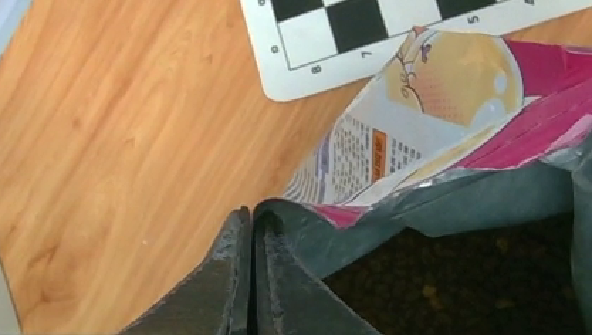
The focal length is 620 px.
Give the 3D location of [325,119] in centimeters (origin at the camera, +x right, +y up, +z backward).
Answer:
(2.0, 3.4, -43.8)

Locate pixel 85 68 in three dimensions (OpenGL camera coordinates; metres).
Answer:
(-0.171, 0.080, -0.488)

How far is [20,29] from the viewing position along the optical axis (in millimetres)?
505

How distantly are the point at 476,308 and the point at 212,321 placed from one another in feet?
0.834

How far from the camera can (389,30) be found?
0.429 m

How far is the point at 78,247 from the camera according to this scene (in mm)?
482

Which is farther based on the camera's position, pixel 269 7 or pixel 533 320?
pixel 269 7

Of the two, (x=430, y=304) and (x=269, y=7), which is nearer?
(x=430, y=304)

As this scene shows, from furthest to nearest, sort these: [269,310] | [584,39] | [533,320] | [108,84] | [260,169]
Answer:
[108,84]
[260,169]
[584,39]
[533,320]
[269,310]

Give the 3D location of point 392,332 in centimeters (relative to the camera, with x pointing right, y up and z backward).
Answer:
(5.0, -8.6, -32.5)

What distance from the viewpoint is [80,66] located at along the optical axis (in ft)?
1.605

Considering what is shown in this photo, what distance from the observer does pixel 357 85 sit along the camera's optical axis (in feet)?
1.422

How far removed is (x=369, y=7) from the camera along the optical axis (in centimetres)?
43.3

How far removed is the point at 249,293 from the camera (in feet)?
0.321

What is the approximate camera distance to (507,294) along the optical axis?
307mm

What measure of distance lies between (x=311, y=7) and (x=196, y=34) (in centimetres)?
9.1

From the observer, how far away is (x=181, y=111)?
46.6 cm

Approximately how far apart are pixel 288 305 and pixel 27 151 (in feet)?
1.527

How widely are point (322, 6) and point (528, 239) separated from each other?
224mm

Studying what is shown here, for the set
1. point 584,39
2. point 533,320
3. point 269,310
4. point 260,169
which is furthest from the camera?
point 260,169

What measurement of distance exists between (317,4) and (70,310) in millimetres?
305

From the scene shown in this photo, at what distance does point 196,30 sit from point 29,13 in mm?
157

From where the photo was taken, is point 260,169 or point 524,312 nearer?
point 524,312
